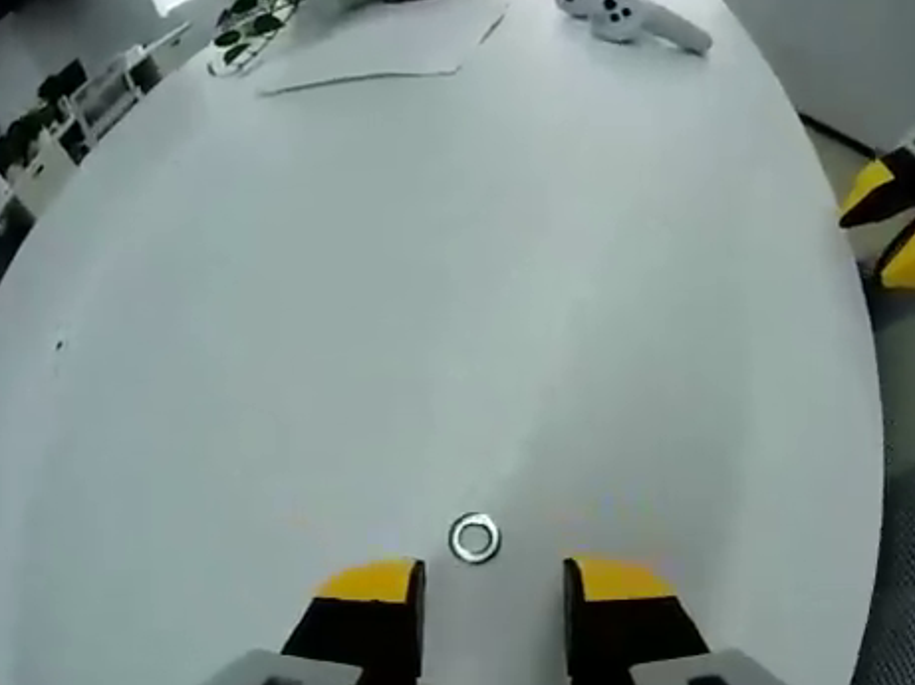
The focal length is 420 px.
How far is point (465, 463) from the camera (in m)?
0.162
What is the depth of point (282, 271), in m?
0.217
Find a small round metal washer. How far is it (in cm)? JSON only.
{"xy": [473, 523], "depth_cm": 15.2}
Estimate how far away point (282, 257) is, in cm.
22.2
